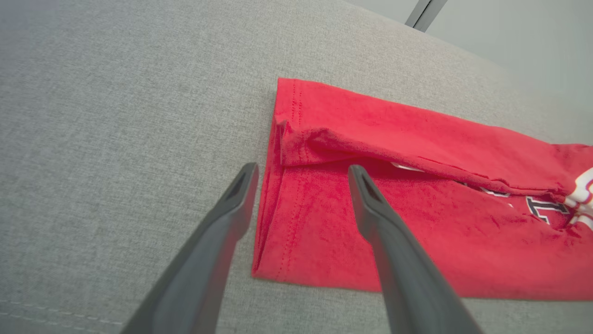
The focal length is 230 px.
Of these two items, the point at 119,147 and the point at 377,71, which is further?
the point at 377,71

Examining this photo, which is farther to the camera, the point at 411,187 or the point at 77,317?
the point at 411,187

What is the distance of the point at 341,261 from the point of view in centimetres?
13.8

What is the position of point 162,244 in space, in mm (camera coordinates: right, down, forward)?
(-75, 48, 124)

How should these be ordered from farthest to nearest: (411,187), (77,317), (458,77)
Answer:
(458,77) → (411,187) → (77,317)

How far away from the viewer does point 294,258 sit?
0.131 meters

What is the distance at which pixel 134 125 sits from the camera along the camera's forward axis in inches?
5.77

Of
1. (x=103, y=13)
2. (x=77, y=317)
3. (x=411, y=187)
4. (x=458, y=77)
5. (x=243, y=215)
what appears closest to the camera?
(x=243, y=215)

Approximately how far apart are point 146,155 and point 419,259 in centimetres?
15.3

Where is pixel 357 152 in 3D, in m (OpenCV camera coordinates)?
(0.039, -0.004, 0.144)

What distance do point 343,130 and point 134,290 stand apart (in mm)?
155

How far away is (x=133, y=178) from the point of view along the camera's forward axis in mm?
132

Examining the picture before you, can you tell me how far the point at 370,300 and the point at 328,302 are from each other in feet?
0.091

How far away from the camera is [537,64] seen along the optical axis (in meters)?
0.719

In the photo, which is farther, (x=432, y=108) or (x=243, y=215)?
(x=432, y=108)

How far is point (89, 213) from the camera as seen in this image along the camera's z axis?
0.120 meters

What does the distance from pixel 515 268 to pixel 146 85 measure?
31.0 cm

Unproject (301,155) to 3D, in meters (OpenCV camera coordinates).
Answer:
(0.003, -0.002, 0.142)

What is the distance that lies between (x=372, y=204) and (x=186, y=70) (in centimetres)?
17.6

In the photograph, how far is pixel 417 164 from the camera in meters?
0.153

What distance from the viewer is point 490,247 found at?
0.166 metres

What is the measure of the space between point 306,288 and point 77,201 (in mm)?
140

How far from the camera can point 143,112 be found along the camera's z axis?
15.3 centimetres
